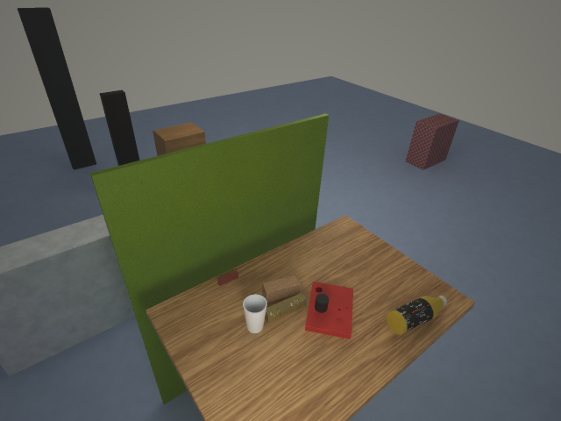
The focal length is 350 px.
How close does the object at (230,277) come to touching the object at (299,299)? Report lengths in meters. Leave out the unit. 0.181
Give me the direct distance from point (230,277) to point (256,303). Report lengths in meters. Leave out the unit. 0.184
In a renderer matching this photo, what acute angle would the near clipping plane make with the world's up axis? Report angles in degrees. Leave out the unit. 35
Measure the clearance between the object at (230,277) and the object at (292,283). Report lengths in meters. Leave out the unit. 0.105
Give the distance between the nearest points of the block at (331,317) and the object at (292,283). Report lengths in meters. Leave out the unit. 0.036
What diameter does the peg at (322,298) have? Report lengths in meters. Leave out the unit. 0.039
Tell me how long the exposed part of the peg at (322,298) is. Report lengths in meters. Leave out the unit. 0.041
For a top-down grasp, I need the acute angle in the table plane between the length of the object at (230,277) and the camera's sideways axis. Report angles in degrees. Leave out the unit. 34
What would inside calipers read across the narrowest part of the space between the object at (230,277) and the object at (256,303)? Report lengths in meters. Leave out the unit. 0.171
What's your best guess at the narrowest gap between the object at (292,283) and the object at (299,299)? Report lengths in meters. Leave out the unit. 0.025
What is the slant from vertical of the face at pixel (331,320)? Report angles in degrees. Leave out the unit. 89
